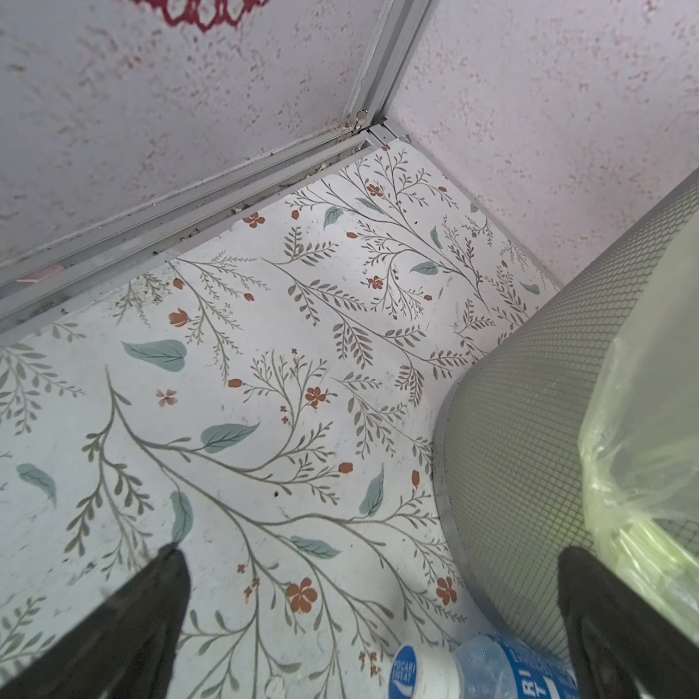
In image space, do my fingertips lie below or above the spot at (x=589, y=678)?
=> above
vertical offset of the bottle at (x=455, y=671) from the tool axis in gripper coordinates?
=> down by 11.6 cm
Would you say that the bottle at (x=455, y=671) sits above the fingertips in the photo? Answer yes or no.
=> no
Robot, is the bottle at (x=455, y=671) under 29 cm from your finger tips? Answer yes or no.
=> yes
